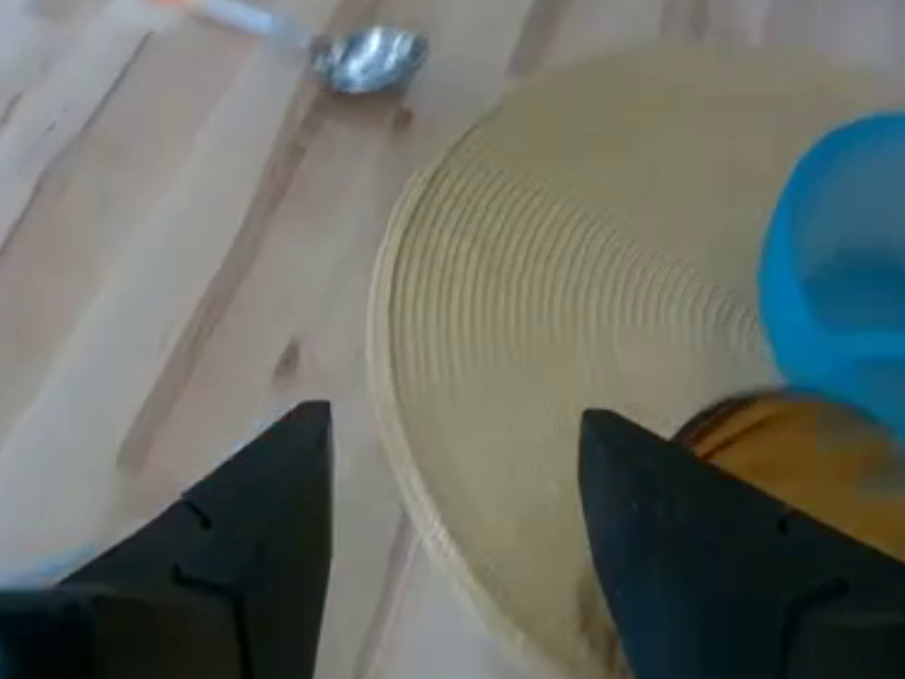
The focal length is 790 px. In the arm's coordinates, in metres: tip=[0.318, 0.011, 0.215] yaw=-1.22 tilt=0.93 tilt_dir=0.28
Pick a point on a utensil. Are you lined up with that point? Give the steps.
Utensil: pixel (365, 61)
Where the gripper would land if lowered vertically: (370, 671)
Error right in the image ≈ -0.010 m
Error up in the image ≈ 0.278 m
Image right, in the arm's axes = (cos(yaw), sin(yaw)) = (cos(-1.22), sin(-1.22)) = (0.344, -0.939)
Image up, in the arm's axes = (-sin(yaw), cos(yaw)) = (0.939, 0.344)
Move = error right * image right + error up * image up = -0.010 * (0.344, -0.939) + 0.278 * (0.939, 0.344) = (0.258, 0.105) m
New position = tip + move = (0.318, 0.011) + (0.258, 0.105) = (0.576, 0.116) m
Length of the move = sqrt(0.258^2 + 0.105^2) = 0.279 m
Lined up (within 0.02 m)? 0.279 >= 0.02, so no
